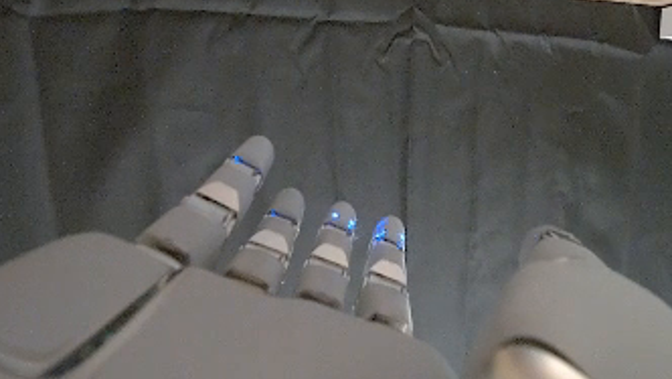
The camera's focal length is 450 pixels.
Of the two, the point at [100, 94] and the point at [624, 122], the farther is the point at [624, 122].
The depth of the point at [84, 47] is 17in.
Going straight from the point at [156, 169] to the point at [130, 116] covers 2in.
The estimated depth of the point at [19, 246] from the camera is 17in.
